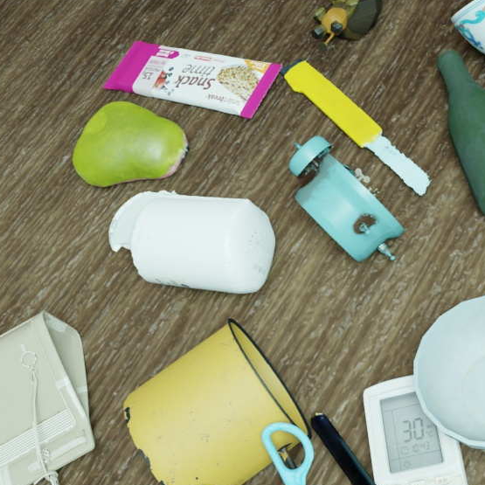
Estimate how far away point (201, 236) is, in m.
0.633
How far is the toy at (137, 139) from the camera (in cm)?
76.8
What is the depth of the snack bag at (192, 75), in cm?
82.7
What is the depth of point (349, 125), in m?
0.723
